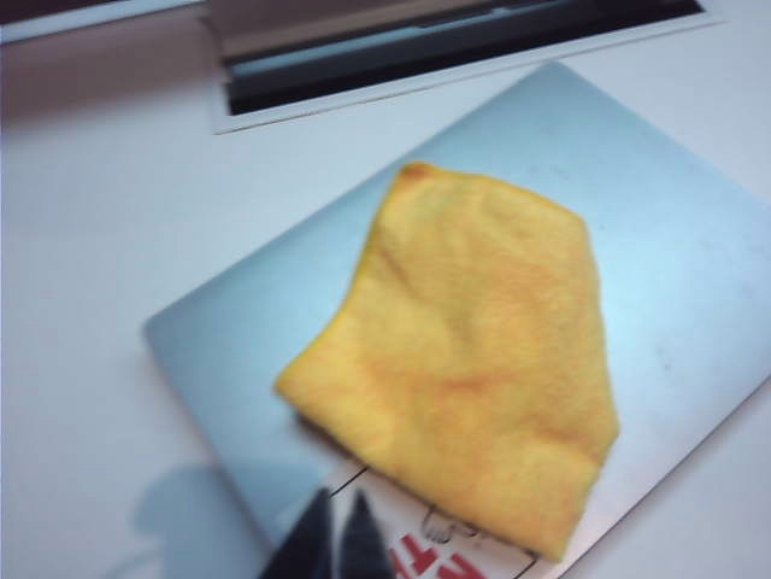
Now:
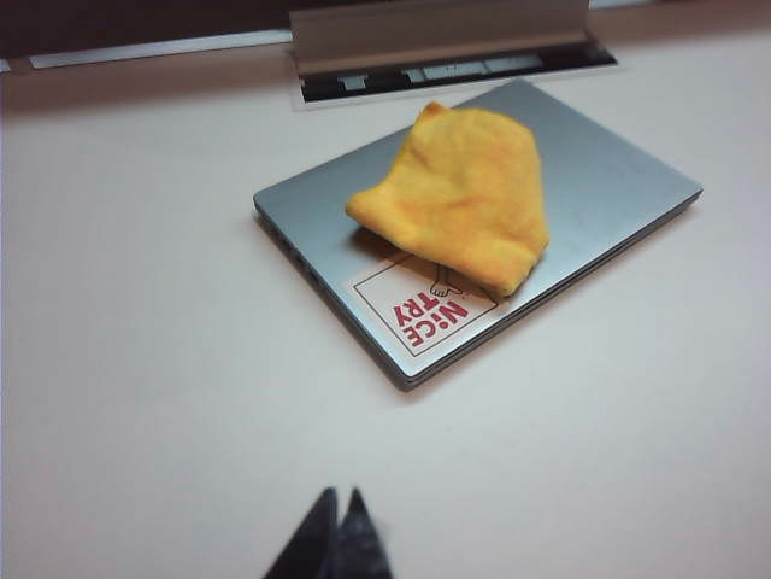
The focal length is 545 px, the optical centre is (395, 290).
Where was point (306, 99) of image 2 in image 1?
[232, 108]
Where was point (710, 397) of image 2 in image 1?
out of view
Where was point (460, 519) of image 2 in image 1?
out of view
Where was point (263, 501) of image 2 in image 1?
out of view
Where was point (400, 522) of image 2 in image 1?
out of view
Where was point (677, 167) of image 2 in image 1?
out of view
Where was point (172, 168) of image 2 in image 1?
[34, 257]
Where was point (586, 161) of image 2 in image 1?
[668, 227]
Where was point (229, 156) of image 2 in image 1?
[118, 228]
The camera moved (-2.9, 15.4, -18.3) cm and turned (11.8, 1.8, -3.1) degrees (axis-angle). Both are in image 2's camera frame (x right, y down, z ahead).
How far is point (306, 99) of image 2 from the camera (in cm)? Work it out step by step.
Same point in image 1: (232, 108)
Lens distortion: small
Without the rotation = (232, 108) rotated by (-11.8, -1.8, 3.1) degrees = (228, 217)
Parallax in y = 217 − 99 = 118 px
Pixels from centre = 217 − 290 = -73 px
Depth = (focal length × move down − pixels from centre × move ahead) ÷ parallax = (545 × 15.4 − (-73) × (-18.3)) ÷ 118 = (8393 − 1335.9) ÷ 118 = 7057.1 ÷ 118 = 59.8 cm
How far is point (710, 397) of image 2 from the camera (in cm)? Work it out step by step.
Same point in image 1: out of view, so can't triangulate
Depth by eye ≈ 36.7 cm
